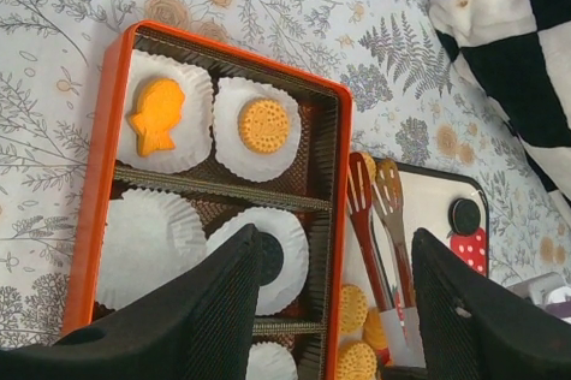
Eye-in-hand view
Name the horizontal side of the gripper, as seen in the picture, where the orange box at (305,191) is.
Left
If the goal is clearance from the cookie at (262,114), is the correct sideways move for the gripper right or left?
Right
If the camera-carrying gripper advances 0.3 m, do the fingertips travel past the point even with the orange box at (305,191)?
Yes
The cookie is the goal: which vertical direction on screen gets the orange box at (305,191) there?
Up
